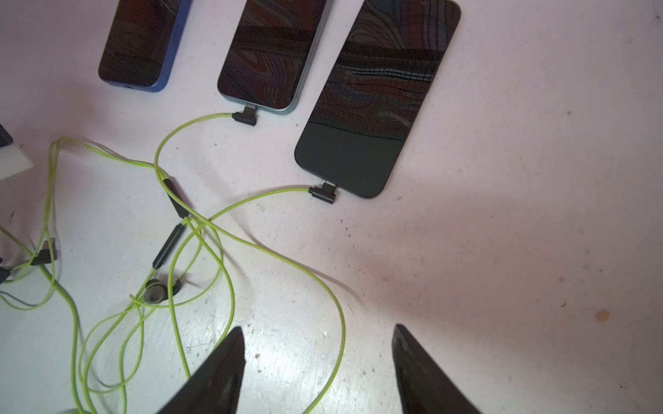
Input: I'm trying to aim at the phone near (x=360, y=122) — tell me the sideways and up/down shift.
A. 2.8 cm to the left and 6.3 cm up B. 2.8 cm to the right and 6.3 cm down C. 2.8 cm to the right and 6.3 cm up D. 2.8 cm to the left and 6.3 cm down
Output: C
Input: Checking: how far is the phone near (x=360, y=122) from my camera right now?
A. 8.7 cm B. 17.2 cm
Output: B
